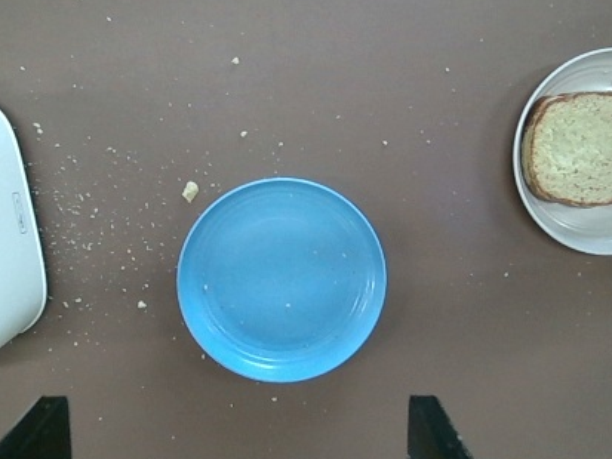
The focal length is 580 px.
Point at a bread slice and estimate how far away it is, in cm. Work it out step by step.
Pixel: (593, 144)
Opposite edges: (595, 205), (597, 93)
Apparent span = sqrt((597 - 595)^2 + (205 - 93)^2) = 112 px
Actual span: about 10.7 cm
Distance = focal length * actual span / apparent span = 580 * 10.7 / 112 = 55.4 cm
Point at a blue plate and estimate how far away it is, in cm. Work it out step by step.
Pixel: (280, 270)
Opposite edges: (178, 279), (386, 279)
Apparent span = 386 - 178 = 208 px
Actual span: about 19.7 cm
Distance = focal length * actual span / apparent span = 580 * 19.7 / 208 = 54.9 cm
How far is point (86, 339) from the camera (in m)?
0.564
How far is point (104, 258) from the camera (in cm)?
55.7
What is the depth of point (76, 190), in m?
0.549
